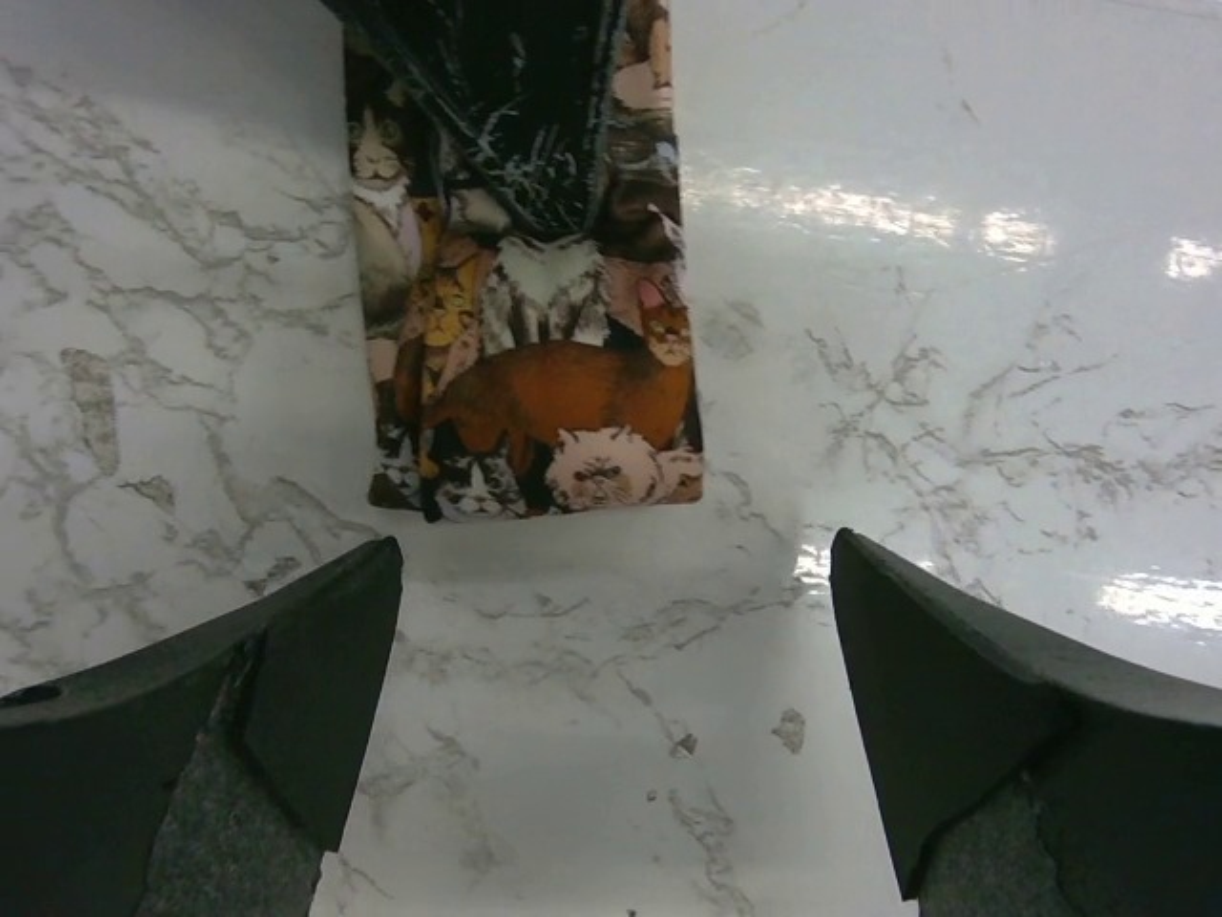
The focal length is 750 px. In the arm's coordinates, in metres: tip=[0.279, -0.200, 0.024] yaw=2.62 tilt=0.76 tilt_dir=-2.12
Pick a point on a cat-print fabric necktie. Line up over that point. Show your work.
Cat-print fabric necktie: pixel (527, 333)
Going straight down, the gripper lands at: (613, 538)
Error right in the image ≈ -0.014 m
Error up in the image ≈ 0.042 m
Image right, in the arm's axes = (cos(yaw), sin(yaw)) = (cos(2.62), sin(2.62)) = (-0.867, 0.498)
Image up, in the arm's axes = (-sin(yaw), cos(yaw)) = (-0.498, -0.867)
Move = error right × image right + error up × image up = -0.014 × (-0.867, 0.498) + 0.042 × (-0.498, -0.867) = (-0.009, -0.043) m
New position = tip + move = (0.279, -0.200) + (-0.009, -0.043) = (0.270, -0.243) m
Length of the move = √((-0.009)² + (-0.043)²) = 0.044 m
Lined up before the move (within 0.02 m)? 0.044 ≥ 0.02, so no
